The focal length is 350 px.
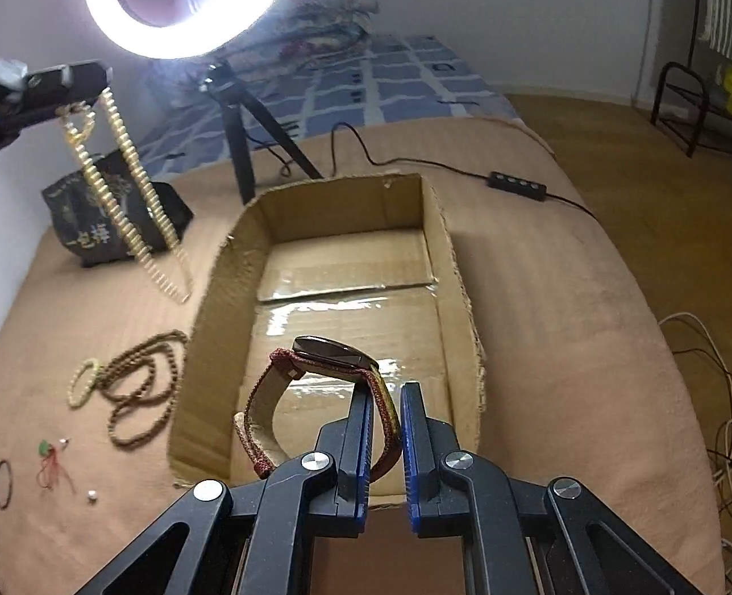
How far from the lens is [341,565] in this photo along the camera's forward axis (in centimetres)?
16.8

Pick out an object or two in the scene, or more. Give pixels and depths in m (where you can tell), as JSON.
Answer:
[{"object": "box", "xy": [459, 295], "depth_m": 0.209}, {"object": "loose pearl", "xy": [91, 495]}, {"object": "pale bead bracelet", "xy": [81, 383]}, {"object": "dark bangle", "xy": [3, 485]}, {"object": "red-brown wristwatch", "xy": [317, 374]}, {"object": "brown bead necklace", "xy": [141, 391]}]

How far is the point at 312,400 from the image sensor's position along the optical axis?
23.6 centimetres

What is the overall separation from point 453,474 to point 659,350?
27.1cm

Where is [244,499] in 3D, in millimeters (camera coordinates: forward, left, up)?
(66, 28, -45)

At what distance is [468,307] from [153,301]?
333mm

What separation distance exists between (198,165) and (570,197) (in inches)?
23.78

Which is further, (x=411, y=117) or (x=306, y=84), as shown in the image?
(x=306, y=84)

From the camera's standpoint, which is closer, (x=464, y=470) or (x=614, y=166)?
(x=464, y=470)

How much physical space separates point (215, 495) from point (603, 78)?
6.699 ft

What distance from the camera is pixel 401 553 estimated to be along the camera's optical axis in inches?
6.65

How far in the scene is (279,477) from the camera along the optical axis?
0.230 ft

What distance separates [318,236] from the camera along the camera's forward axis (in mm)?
343

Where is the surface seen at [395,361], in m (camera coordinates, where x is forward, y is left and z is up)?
(0.248, -0.021, -0.046)

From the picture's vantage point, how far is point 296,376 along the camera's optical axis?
0.417ft

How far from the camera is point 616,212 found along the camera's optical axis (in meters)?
0.793

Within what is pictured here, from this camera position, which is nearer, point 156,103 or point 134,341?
point 134,341

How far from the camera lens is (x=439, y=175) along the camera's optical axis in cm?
39.8
